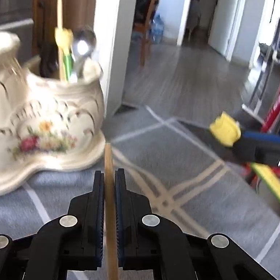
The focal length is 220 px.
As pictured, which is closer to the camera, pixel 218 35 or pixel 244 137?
pixel 244 137

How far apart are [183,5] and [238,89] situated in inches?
66.48

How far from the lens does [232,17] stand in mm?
2981

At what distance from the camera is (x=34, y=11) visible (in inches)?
20.25

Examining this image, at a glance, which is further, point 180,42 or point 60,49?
point 180,42

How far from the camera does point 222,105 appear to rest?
5.725ft

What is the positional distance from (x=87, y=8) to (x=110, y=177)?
0.911 metres

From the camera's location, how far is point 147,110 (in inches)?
15.57

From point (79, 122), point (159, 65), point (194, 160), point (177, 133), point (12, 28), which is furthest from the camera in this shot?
point (159, 65)

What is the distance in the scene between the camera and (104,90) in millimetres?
1093

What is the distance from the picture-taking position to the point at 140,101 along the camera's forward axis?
4.934 ft

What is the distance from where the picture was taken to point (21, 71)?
0.542ft

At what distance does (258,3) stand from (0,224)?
3.780m

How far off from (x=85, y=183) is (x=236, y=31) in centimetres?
358.4

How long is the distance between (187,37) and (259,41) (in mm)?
1432

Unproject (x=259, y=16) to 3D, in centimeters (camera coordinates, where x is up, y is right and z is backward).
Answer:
(182.3, 191.7, -270.4)

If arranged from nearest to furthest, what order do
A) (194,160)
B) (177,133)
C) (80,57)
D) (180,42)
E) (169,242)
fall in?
(169,242)
(80,57)
(194,160)
(177,133)
(180,42)

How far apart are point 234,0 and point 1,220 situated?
3.891 meters

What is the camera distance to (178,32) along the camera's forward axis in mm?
3186

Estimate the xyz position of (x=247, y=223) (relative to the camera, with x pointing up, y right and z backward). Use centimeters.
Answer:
(-10.2, 13.3, -23.5)

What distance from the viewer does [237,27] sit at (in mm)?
2918

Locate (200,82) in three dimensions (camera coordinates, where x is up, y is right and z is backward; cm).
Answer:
(55.1, 60.7, -208.7)

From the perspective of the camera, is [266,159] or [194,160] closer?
[266,159]
